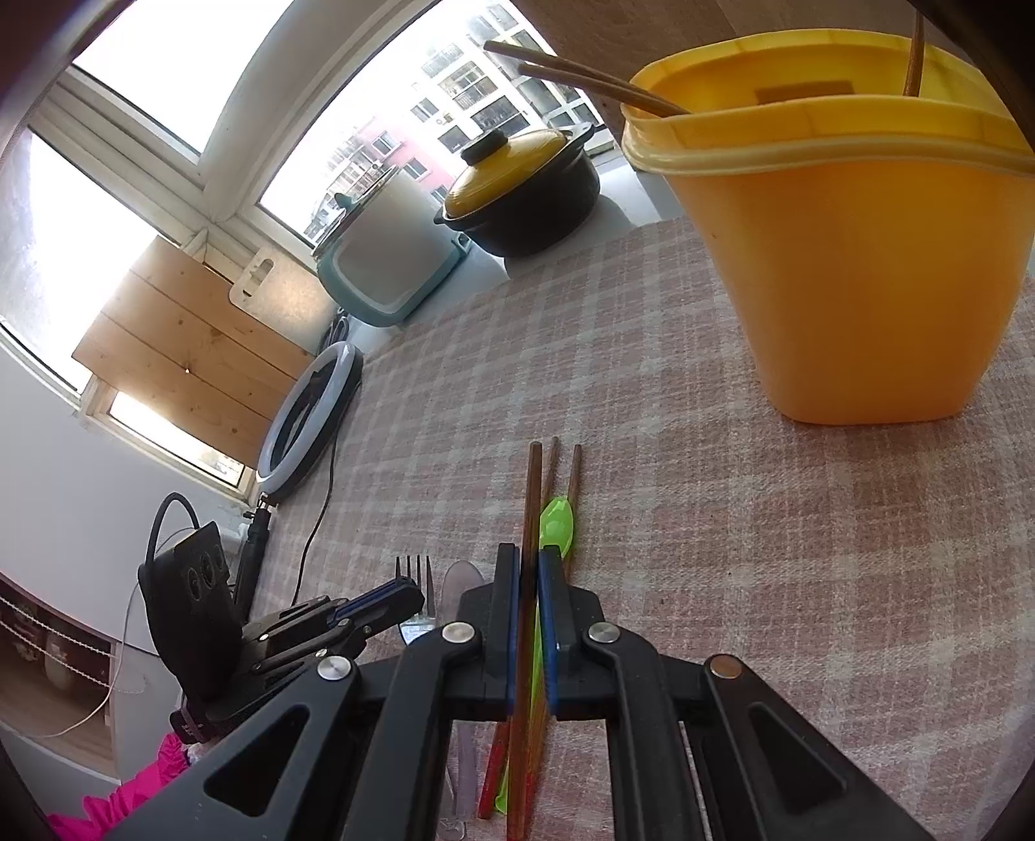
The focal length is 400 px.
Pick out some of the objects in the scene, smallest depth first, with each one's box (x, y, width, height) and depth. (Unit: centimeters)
1. black pot: [434, 124, 166, 133]; 31.3 cm
2. white rice cooker: [314, 167, 156, 160]; 40.8 cm
3. white ring light: [256, 342, 106, 162]; 44.6 cm
4. white cutting board: [230, 247, 108, 107]; 61.2 cm

